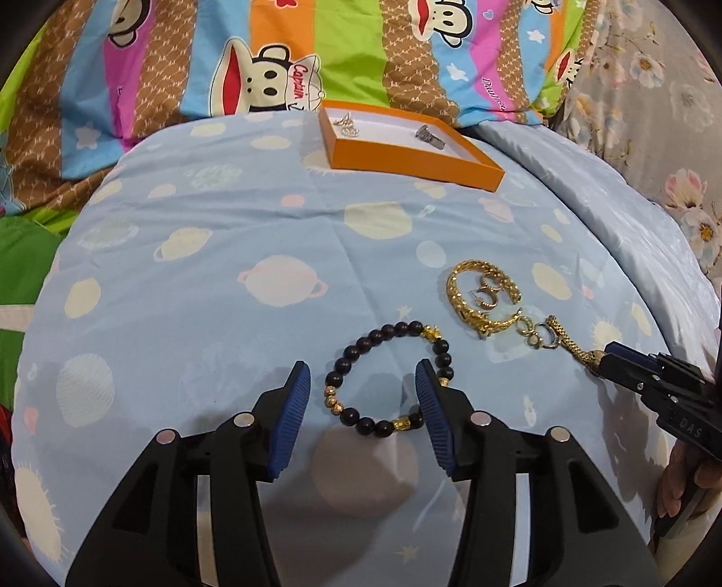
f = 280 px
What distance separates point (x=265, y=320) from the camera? 5.5 inches
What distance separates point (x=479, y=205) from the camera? 10.4 inches
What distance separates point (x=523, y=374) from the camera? 5.7 inches
